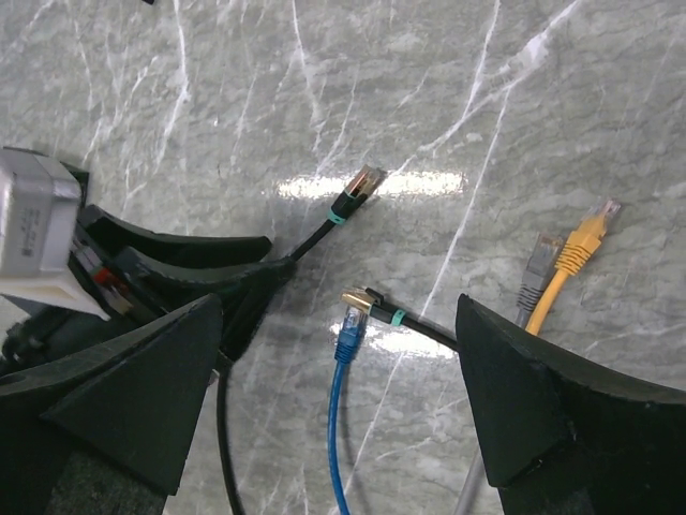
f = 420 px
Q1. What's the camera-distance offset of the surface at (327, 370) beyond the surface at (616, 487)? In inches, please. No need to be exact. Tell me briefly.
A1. About 10 inches.

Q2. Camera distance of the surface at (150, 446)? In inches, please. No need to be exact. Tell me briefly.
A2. The depth is 4 inches.

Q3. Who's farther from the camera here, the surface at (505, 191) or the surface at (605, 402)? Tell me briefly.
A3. The surface at (505, 191), by depth.

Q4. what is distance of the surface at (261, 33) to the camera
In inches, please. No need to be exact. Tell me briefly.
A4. I'd say 12 inches.

